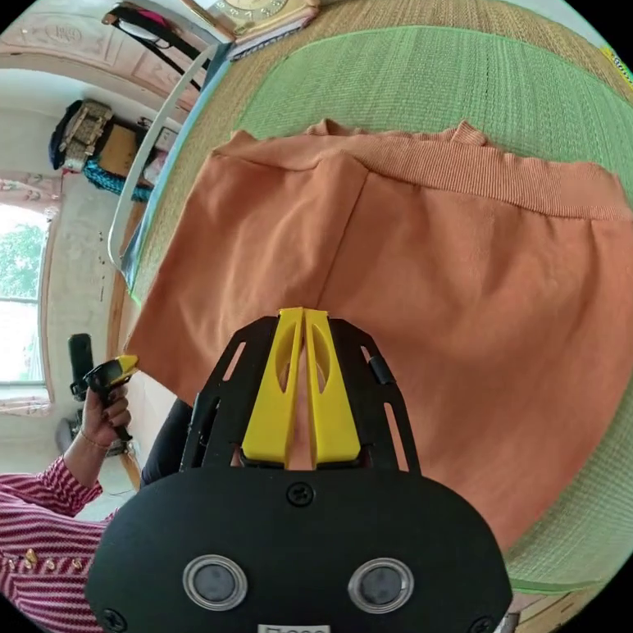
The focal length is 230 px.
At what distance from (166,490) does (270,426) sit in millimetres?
35

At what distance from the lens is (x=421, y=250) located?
0.506ft

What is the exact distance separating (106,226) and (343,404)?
2.789 metres

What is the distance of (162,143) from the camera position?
1.184 meters

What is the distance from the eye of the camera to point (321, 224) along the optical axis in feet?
0.566

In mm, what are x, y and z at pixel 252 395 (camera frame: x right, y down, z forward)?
(-22, 27, 73)

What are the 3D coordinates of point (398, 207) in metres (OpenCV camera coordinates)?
(0.066, -0.086, 0.163)

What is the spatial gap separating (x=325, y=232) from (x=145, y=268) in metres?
0.527

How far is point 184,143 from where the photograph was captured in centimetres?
45.0

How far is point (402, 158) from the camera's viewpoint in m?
0.156

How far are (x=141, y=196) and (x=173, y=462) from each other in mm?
2129

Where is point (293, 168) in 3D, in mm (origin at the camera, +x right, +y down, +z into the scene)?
(-21, -149, 202)

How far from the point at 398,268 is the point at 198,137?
23.34 inches

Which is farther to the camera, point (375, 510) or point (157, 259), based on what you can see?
point (157, 259)

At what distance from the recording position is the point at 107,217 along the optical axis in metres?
1.571

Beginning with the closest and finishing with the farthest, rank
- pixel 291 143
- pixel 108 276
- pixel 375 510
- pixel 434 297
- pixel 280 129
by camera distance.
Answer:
pixel 375 510 → pixel 434 297 → pixel 291 143 → pixel 280 129 → pixel 108 276

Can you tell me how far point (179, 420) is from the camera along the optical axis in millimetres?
318

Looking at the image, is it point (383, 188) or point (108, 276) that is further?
point (108, 276)

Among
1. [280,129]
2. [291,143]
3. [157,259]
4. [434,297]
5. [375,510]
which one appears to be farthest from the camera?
[157,259]

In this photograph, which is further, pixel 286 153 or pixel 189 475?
pixel 286 153

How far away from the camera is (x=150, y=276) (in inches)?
17.55

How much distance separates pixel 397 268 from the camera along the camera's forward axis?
0.160 metres

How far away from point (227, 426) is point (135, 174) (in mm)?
765
